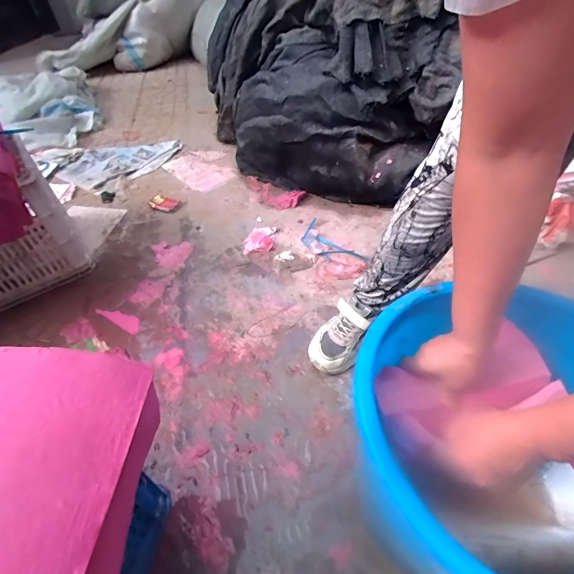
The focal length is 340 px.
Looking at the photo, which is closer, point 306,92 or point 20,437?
point 20,437

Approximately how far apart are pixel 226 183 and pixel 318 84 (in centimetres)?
44.0

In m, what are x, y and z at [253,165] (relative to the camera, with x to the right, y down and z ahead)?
(-0.118, -0.425, 1.186)

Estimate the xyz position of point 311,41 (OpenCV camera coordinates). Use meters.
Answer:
(0.076, -0.747, 1.032)

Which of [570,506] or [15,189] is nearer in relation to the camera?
[570,506]

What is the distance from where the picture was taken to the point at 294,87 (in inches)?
38.32

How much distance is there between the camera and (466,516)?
0.380 metres

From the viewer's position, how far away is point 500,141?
274mm

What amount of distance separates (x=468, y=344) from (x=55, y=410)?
15.22 inches

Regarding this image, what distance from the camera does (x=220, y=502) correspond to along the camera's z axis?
559 millimetres

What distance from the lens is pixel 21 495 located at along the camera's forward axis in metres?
0.223

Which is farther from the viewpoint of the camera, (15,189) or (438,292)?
(15,189)

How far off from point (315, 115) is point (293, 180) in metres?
0.222

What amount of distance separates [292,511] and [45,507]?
42.6 cm

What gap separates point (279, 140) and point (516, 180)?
2.858ft

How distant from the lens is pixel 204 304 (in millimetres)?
838

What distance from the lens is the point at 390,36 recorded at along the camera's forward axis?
3.035 feet

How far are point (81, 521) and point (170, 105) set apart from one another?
6.241 feet

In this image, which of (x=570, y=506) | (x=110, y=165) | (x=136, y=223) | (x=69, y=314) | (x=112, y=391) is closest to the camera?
(x=112, y=391)

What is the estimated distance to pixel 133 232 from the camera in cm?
102.7

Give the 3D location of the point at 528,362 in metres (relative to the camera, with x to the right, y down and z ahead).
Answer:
(0.315, 0.098, 0.441)

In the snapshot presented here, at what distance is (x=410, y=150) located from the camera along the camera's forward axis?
1075 mm

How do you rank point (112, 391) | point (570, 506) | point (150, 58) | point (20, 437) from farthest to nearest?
point (150, 58) > point (570, 506) > point (112, 391) > point (20, 437)
